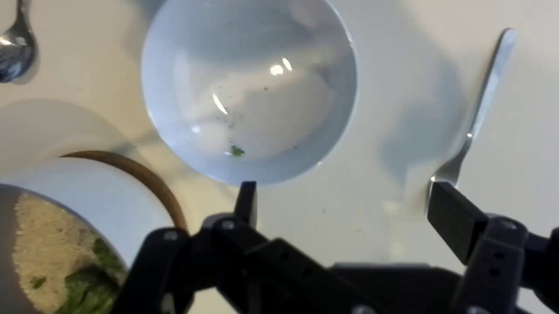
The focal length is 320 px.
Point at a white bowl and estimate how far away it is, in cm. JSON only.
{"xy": [249, 72], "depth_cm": 30.7}
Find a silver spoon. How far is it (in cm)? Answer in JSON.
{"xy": [18, 48], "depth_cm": 31.1}
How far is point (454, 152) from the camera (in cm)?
32.6
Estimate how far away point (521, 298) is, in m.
0.37
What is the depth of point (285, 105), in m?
0.31
